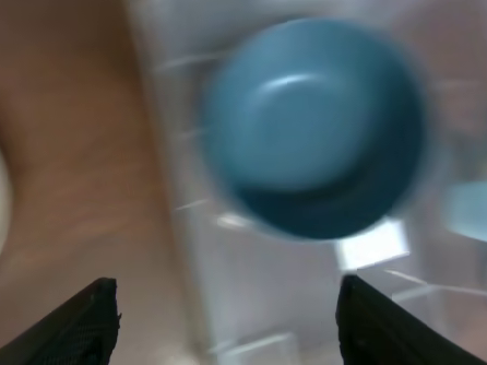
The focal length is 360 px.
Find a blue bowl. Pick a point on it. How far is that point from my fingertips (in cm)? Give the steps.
Where the fingertips would meet: pixel (215, 294), depth ≈ 9.5 cm
Blue bowl: pixel (316, 117), depth ≈ 33.3 cm
Ahead = object depth - fingertip depth = 33.3 - 9.5 = 23.8 cm
Right of the fingertips ≈ 9.2 cm
Down from the fingertips ≈ -8.2 cm
Straight-line distance = √(ahead² + right² + down²) = √(23.8² + 9.2² + (-8.2)²) = 26.8 cm
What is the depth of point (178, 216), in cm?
33.0
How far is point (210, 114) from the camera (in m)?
0.296
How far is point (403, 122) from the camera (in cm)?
28.5
